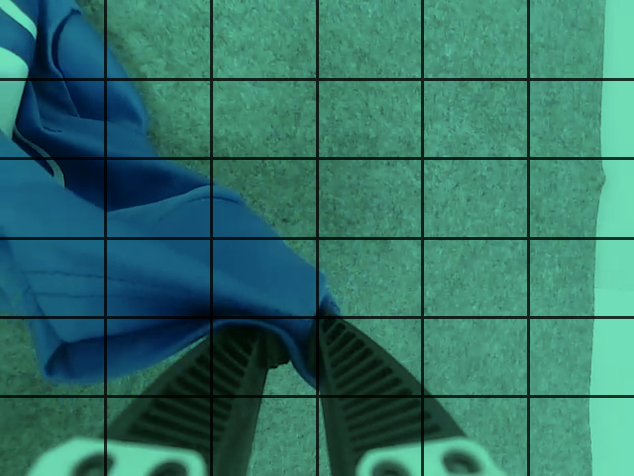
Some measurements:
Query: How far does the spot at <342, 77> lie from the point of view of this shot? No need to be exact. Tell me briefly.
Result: I'd estimate 28 cm.
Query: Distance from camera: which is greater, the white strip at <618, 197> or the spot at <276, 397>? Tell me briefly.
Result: That would be the white strip at <618, 197>.
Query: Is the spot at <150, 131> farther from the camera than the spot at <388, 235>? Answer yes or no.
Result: no
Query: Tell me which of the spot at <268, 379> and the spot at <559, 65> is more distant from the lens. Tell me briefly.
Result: I think the spot at <559, 65>.
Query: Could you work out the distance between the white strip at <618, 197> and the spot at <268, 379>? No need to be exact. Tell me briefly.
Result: Straight line: 35 cm.
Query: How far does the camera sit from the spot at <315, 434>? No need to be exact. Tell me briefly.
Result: I'd estimate 28 cm.
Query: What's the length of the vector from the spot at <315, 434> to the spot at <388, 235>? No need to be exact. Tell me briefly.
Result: 14 cm or so.
